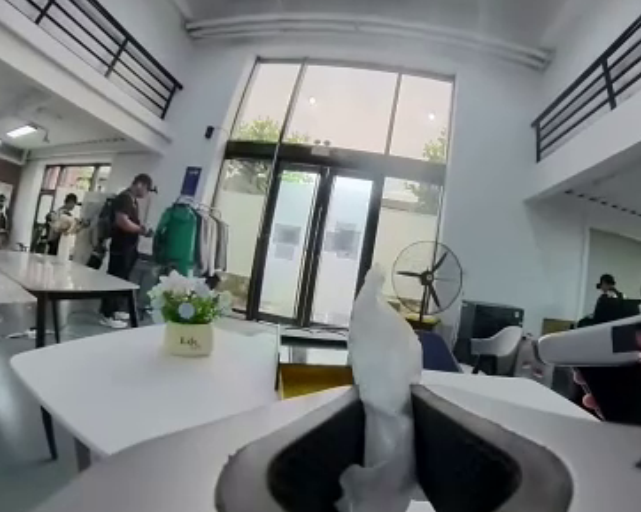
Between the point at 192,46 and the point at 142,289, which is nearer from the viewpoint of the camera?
the point at 142,289

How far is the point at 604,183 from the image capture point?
209.9 centimetres

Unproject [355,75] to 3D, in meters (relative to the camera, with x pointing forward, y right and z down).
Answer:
(4.006, 0.451, -3.056)

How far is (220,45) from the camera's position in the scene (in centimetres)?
429.3

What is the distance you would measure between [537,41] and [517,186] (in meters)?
2.523

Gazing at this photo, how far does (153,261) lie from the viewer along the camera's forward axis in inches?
130.70

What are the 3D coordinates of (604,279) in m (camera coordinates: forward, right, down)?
(2.548, 4.142, 0.366)

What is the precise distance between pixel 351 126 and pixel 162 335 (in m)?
3.991

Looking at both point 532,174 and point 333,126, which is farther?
point 333,126

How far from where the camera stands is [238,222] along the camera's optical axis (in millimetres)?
4206

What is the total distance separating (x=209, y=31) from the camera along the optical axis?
4.007m

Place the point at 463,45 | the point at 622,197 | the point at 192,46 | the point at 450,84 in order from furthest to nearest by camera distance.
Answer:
the point at 192,46
the point at 450,84
the point at 463,45
the point at 622,197

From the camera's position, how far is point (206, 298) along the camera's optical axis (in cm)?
65.0

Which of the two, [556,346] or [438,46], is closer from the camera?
[556,346]

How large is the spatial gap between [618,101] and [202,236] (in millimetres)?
4796

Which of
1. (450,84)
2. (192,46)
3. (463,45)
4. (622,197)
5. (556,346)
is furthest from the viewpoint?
(192,46)

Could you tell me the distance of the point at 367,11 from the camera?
3.346 meters

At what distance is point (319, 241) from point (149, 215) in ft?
9.132

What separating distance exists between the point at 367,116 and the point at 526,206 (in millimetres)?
2794

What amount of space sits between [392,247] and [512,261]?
171.7cm

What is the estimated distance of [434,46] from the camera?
3445mm

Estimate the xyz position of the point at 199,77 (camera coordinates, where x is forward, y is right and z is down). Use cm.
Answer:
(426.9, -230.4, -312.2)

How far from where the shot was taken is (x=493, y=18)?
9.028 ft
